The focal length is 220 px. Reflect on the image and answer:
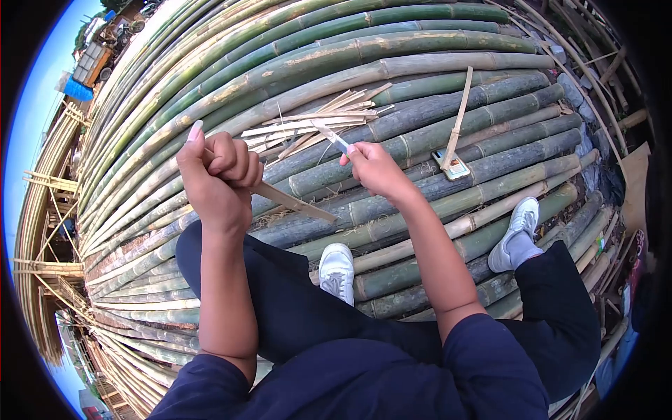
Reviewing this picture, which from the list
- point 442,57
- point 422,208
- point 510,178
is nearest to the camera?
point 422,208

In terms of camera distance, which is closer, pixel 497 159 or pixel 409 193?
pixel 409 193

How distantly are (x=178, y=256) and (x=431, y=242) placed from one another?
0.430 m

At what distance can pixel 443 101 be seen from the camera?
0.591m

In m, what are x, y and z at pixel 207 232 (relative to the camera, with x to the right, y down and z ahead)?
(-0.124, 0.027, 0.184)

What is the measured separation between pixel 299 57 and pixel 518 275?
98.4 centimetres

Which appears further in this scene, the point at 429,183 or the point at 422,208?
the point at 429,183

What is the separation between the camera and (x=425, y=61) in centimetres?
61.7

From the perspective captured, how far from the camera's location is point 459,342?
0.217m

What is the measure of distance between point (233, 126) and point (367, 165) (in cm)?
77.2

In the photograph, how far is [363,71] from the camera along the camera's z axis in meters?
0.690

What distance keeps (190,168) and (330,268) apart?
0.527 metres

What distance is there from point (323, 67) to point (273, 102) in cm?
24.4

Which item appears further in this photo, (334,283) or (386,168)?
(334,283)

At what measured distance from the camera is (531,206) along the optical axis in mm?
465

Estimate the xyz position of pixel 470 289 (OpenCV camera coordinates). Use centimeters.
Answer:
(23.5, 14.7, 29.5)

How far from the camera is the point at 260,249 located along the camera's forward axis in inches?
15.23

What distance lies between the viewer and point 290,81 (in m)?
0.792

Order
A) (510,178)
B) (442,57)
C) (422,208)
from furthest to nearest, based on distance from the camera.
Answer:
1. (442,57)
2. (510,178)
3. (422,208)

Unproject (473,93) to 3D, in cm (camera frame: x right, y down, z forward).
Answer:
(49.0, -38.9, 56.4)

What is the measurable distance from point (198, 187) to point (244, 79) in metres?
0.778

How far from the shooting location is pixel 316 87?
71.5 cm

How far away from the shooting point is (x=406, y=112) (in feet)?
2.043
